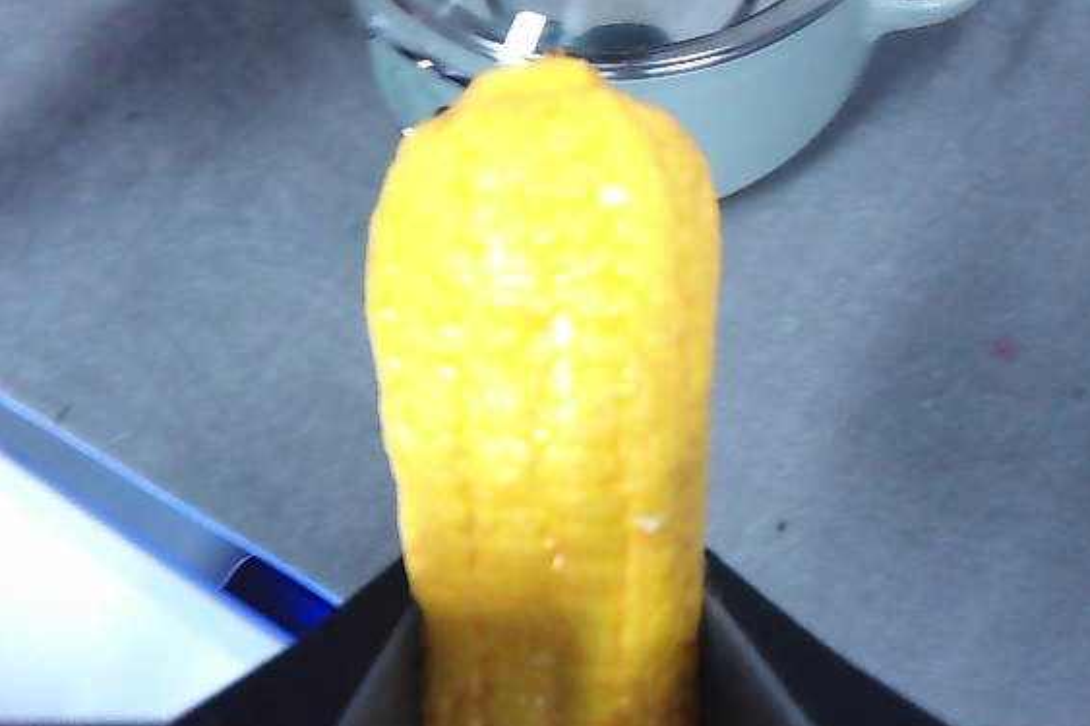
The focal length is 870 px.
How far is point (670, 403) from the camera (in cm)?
9.6
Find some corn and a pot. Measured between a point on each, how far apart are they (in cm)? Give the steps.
Corn: at (546, 459), depth ≈ 9.3 cm
Pot: at (711, 70), depth ≈ 30.8 cm
Offset in the image plane ≈ 13.2 cm
Depth offset = 30.8 − 9.3 = 21.5 cm
Total distance = √(offset in the image plane² + depth offset²) = √(13.2² + 21.5²) = 25.2 cm
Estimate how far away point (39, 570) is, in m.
0.419
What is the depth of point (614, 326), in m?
0.091
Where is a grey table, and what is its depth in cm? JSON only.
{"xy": [943, 438], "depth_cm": 40.2}
